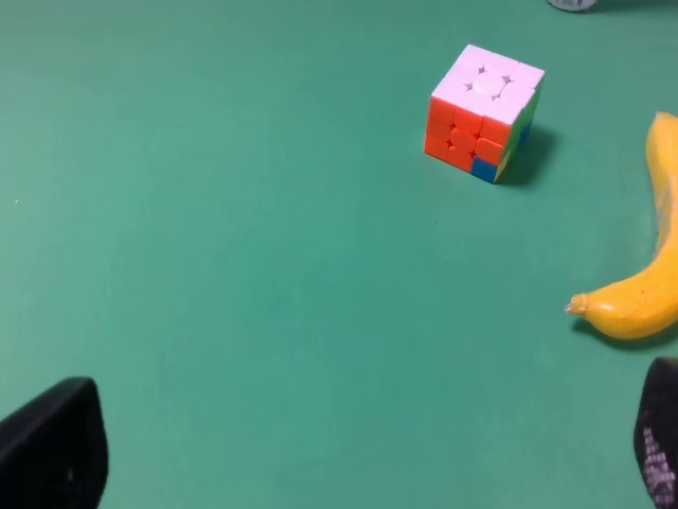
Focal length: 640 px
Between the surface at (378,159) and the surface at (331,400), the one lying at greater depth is the surface at (378,159).
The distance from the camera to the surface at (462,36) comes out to 524 mm.
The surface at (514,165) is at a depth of 451 mm.
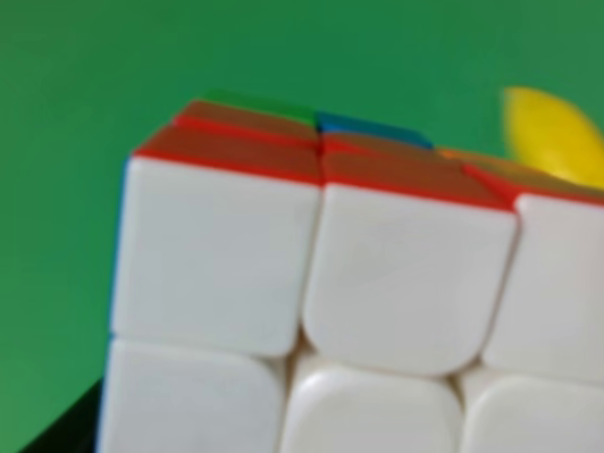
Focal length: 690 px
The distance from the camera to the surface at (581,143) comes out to 284 mm.
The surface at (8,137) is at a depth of 344 mm.
